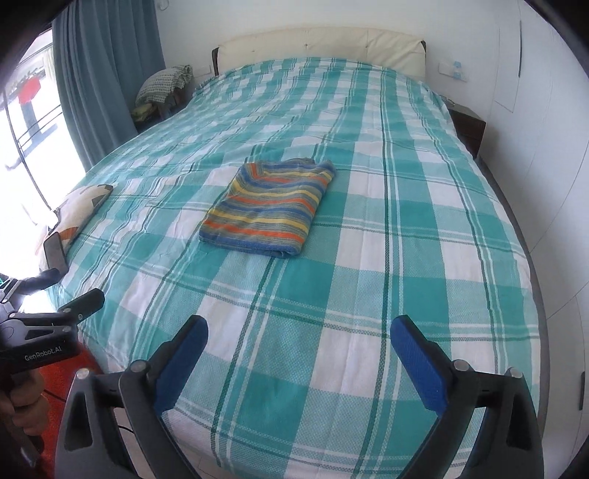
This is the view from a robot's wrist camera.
Q: Give a pixel on the striped garment, and its distance along the optical axis in centimeters.
A: <268, 210>, 38.8 centimeters
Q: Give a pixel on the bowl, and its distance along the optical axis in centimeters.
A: bowl not visible
